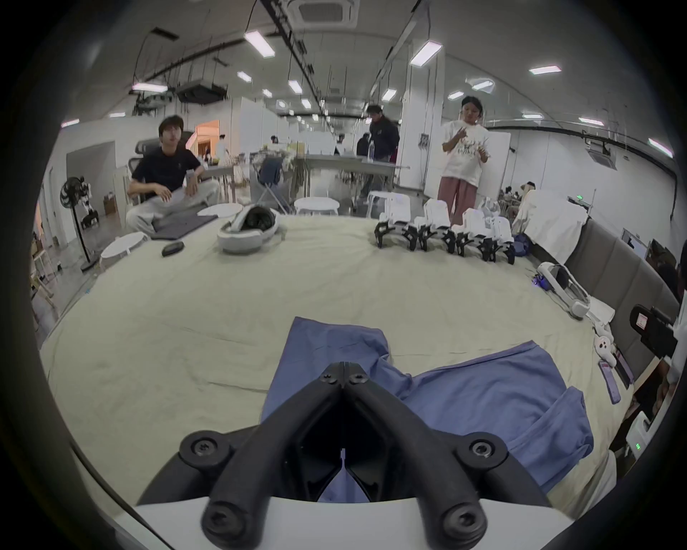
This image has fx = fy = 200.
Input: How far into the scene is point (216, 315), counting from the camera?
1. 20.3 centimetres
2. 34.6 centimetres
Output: 2. 34.6 centimetres
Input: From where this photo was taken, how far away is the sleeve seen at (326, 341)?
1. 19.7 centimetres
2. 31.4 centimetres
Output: 2. 31.4 centimetres
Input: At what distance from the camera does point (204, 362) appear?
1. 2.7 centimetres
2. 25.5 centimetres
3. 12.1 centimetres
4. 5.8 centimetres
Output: 2. 25.5 centimetres
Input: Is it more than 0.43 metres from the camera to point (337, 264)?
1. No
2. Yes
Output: 2. Yes
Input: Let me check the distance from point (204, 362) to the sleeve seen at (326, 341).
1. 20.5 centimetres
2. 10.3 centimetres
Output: 1. 20.5 centimetres
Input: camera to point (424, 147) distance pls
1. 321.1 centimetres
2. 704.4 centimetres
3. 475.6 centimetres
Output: 3. 475.6 centimetres
